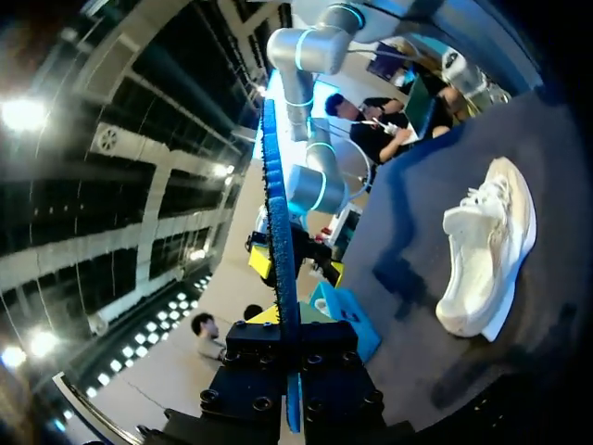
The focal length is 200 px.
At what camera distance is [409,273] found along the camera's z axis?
1.424ft

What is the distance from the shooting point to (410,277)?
16.48 inches

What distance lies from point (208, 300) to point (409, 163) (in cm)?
263.6

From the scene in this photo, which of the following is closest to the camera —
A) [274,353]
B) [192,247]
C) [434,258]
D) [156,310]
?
[274,353]

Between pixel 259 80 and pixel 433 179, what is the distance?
268.55 inches

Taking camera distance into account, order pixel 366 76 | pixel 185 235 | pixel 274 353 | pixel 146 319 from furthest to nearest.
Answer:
pixel 185 235 > pixel 146 319 > pixel 366 76 > pixel 274 353

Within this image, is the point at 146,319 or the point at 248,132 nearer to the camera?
the point at 146,319

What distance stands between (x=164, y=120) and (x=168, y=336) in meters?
4.25

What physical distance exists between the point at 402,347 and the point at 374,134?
1.43m

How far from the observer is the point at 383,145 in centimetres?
129.8

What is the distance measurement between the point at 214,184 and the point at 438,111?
20.689 ft

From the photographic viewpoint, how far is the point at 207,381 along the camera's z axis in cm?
134.5

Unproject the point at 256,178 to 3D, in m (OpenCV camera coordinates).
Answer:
(-0.484, -0.607, 2.378)

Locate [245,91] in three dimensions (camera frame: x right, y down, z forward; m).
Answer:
(-1.606, -4.378, 5.090)

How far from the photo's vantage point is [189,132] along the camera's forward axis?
13.427 feet

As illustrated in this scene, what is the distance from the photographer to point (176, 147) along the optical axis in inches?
155.33

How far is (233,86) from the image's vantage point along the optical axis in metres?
4.58

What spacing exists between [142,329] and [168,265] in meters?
2.25

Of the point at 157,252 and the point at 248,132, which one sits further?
the point at 248,132

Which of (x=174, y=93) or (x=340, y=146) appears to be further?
(x=174, y=93)

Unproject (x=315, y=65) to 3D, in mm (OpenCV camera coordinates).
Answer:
(48, -374, 338)

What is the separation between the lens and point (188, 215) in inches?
212.37

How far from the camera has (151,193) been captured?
3774mm
